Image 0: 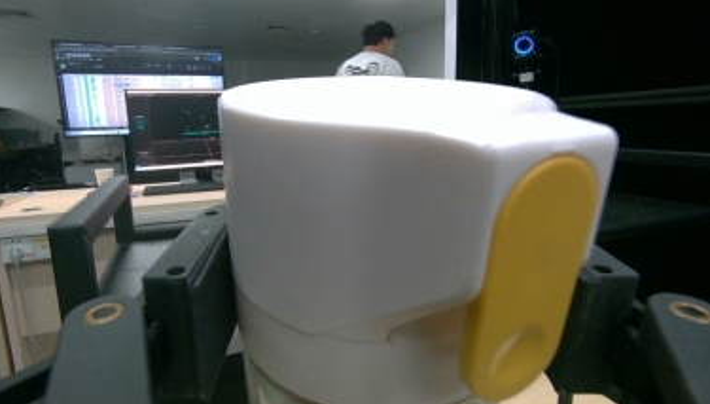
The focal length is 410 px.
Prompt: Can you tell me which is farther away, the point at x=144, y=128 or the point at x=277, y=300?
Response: The point at x=144, y=128

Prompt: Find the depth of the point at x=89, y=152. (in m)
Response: About 3.576 metres

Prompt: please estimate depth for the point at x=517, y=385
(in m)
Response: About 0.067 metres

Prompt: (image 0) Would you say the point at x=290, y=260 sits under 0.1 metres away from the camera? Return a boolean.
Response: True

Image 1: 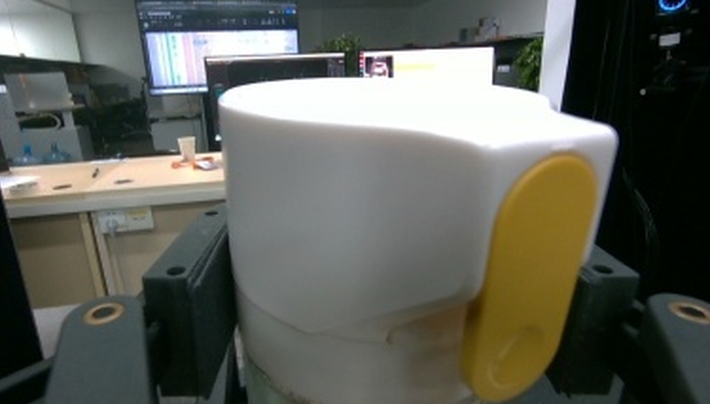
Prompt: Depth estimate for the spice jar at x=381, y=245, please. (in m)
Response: About 0.055 metres

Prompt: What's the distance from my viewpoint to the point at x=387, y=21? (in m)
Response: About 4.944 metres

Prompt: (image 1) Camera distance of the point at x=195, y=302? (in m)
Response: About 0.068 metres

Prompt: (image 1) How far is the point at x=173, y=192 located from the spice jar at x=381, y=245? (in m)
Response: About 1.403 metres

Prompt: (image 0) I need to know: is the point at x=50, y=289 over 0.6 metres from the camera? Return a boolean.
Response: True

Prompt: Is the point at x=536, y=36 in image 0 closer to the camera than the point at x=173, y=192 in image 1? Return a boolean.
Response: True

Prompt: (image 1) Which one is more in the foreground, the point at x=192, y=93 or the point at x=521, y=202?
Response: The point at x=521, y=202

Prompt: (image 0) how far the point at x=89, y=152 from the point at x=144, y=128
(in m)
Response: About 2.473 metres

